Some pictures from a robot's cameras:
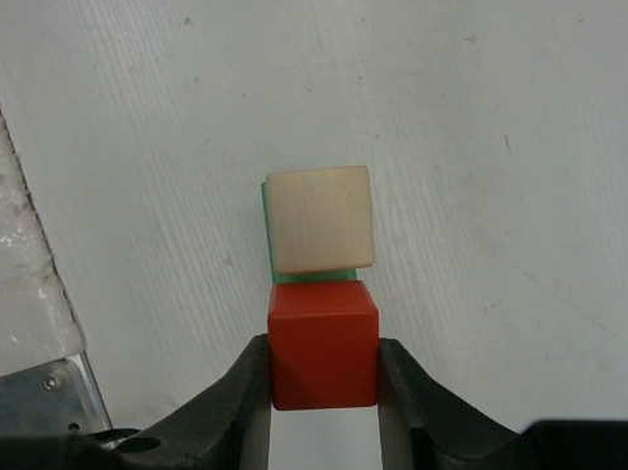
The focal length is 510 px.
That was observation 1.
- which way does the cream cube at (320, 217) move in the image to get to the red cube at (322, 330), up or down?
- down
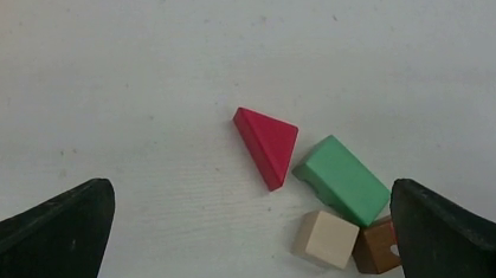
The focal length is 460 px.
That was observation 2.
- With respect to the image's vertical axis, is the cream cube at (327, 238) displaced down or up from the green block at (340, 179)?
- down
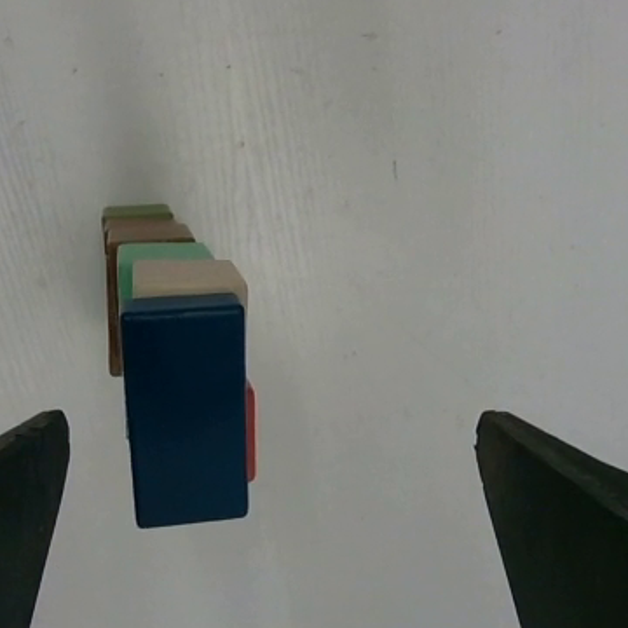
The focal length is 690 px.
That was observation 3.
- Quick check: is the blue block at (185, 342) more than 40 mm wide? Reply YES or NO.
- NO
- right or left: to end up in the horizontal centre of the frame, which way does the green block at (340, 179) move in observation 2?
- left
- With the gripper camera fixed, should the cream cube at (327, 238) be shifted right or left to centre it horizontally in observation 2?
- left
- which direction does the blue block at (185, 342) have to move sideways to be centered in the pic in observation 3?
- right
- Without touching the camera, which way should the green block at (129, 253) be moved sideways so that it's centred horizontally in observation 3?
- right
